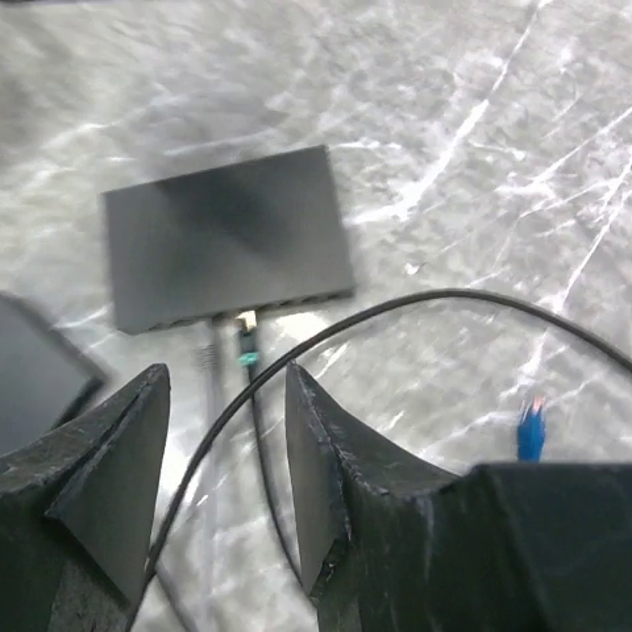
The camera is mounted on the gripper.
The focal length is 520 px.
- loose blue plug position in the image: column 529, row 428
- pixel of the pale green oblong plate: No pale green oblong plate in view
